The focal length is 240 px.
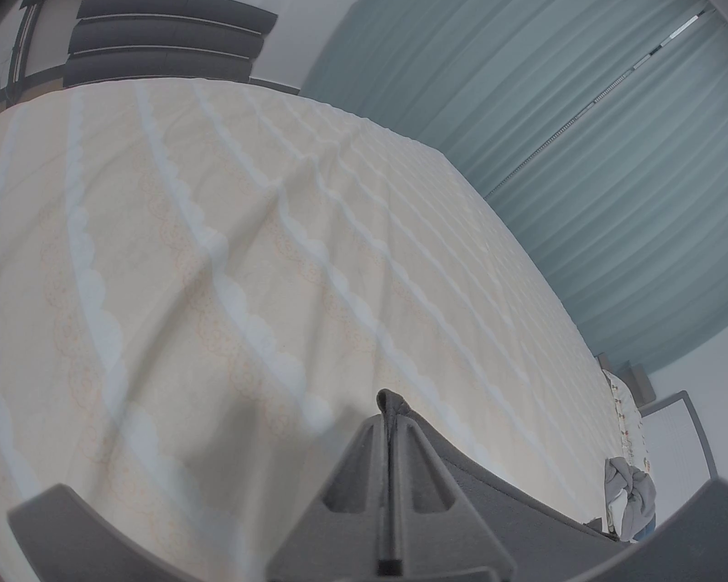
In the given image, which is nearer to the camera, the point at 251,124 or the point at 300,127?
the point at 251,124

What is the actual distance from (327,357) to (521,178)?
1416 mm

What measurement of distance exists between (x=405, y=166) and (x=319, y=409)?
0.50m

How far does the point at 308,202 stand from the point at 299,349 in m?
0.14

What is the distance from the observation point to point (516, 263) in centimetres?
62.5

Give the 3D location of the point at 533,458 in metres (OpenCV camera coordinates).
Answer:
(0.193, 0.195, 0.195)

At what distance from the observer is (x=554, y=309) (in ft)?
2.26

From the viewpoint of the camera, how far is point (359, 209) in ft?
0.86

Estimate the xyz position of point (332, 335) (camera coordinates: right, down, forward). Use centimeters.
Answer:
(-2.1, 2.9, 15.5)

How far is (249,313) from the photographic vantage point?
13.1 cm

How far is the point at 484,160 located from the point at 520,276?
3.036ft

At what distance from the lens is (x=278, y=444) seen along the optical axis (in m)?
0.10

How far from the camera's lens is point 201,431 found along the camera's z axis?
0.09 m

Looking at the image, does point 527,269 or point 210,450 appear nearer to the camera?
point 210,450

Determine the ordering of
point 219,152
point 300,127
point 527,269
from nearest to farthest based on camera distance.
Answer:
point 219,152
point 300,127
point 527,269

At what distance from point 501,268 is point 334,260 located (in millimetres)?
430

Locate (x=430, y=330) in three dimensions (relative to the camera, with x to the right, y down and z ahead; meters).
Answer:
(0.062, 0.037, 0.213)

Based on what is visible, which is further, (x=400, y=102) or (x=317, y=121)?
(x=400, y=102)

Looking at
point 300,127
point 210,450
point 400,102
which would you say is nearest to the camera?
point 210,450

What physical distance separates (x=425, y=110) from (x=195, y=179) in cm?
151.3

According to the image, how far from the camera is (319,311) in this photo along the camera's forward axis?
15.9cm

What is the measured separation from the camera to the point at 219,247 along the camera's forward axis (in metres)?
0.14

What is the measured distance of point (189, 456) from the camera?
0.08 meters
